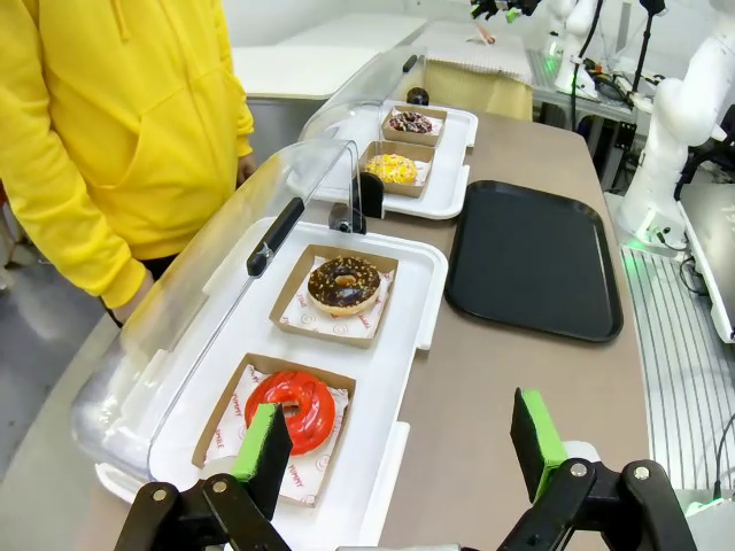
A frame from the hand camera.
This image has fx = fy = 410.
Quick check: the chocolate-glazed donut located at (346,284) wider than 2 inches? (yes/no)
yes
